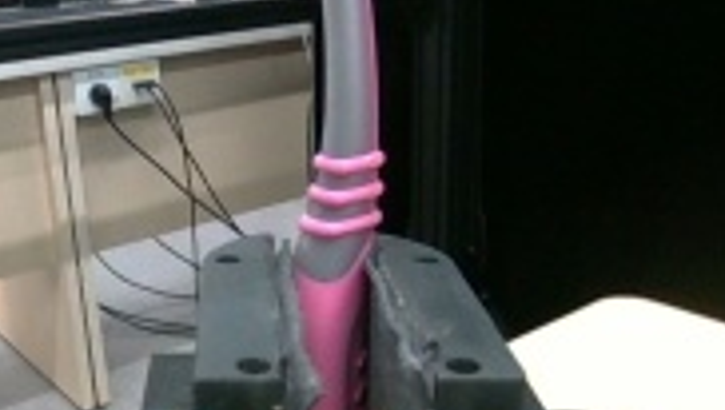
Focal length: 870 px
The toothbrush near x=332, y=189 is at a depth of 0.09 m.
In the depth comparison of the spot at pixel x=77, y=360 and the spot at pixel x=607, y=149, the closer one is the spot at pixel x=607, y=149.
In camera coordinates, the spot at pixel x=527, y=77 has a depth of 1.39 m.
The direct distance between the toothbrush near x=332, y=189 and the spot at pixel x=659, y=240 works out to 1.29 m.
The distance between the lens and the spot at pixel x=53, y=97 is 1.52 m.
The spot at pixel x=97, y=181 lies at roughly 1.63 m from the camera.
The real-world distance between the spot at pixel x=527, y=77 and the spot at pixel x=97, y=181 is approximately 0.82 m.
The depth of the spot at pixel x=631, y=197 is 1.32 m.
